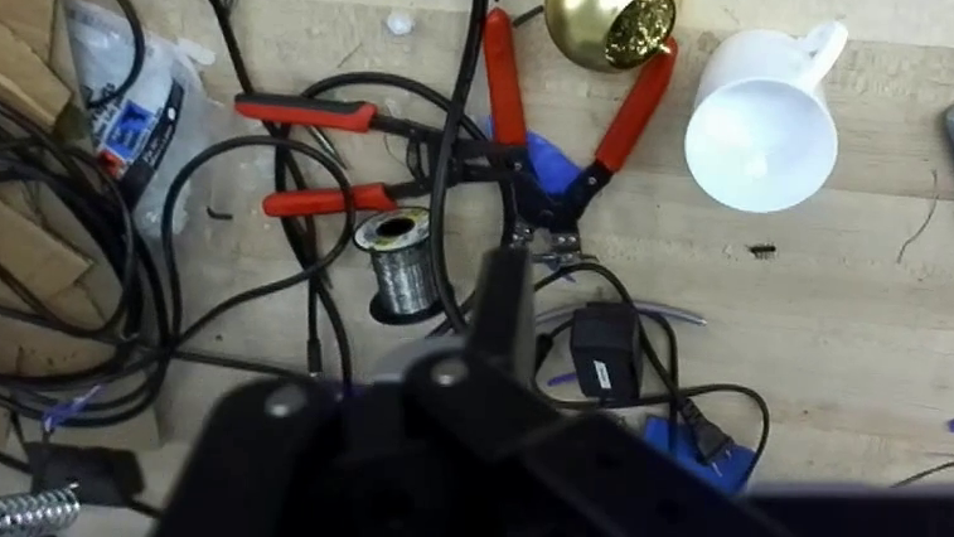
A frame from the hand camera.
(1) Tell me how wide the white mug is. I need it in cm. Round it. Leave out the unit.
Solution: 7
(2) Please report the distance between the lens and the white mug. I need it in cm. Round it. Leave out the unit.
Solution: 45
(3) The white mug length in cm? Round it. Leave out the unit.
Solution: 10
